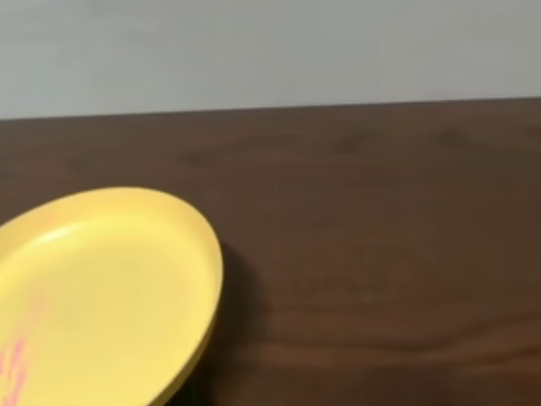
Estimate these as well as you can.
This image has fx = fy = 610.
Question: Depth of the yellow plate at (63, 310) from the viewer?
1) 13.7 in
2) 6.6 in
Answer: 1

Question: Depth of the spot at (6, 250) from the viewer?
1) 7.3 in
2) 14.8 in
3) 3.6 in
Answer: 2

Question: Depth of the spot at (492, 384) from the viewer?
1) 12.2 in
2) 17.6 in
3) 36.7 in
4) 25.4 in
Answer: 1

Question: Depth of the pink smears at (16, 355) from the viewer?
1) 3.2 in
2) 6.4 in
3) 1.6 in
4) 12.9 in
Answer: 4

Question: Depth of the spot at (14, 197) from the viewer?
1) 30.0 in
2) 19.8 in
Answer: 2

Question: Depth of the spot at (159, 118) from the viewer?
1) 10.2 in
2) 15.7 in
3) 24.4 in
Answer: 3

